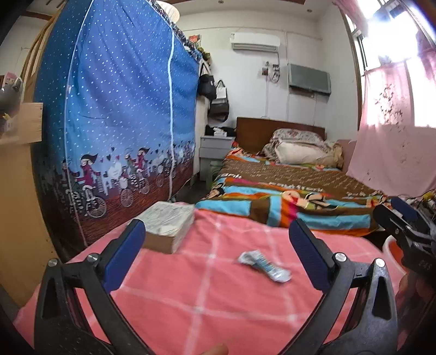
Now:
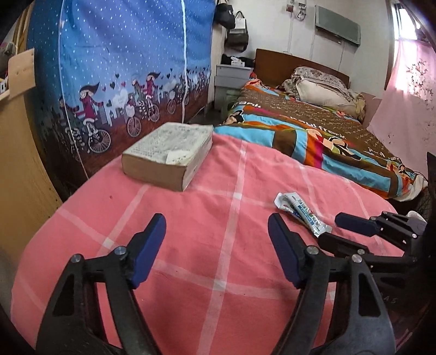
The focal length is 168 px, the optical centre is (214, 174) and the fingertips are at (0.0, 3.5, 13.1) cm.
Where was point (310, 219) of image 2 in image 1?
[266, 268]
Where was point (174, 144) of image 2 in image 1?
[165, 220]
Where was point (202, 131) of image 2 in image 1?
[186, 210]
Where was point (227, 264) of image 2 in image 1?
[204, 297]
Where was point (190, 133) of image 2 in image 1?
[176, 211]
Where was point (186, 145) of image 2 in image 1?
[174, 221]
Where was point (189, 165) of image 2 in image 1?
[176, 236]
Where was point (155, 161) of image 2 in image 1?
[151, 232]
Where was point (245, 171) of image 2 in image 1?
[219, 239]
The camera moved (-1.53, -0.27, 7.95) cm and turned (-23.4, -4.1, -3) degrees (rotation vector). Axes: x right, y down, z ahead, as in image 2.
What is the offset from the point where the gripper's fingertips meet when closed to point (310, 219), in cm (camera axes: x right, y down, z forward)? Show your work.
In image 1: (266, 268)
Lens distortion: too large to triangulate
Depth ≈ 15.0 cm
Right of the camera ≈ 10.0 cm
Down from the camera ≈ 4.7 cm
From the fingertips = (right, down, depth) − fingertips = (10.0, 4.7, 15.0) − (0.0, 3.5, 13.1) = (10.0, 1.2, 1.9) cm
Is that point where the fingertips would close? no
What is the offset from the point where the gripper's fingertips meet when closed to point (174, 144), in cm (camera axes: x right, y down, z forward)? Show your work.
In image 1: (165, 220)
Lens distortion: small
Without the rotation = (165, 220) rotated by (23.4, 4.1, 3) degrees = (178, 148)
Disparity in x = 178 − 174 = 4 px, too small to triangulate
Depth ≈ 21.0 cm
Right of the camera ≈ -5.2 cm
Down from the camera ≈ -3.9 cm
From the fingertips = (right, down, depth) − fingertips = (-5.2, -3.9, 21.0) − (0.0, 3.5, 13.1) = (-5.2, -7.4, 7.9) cm
Is that point where the fingertips would close? no
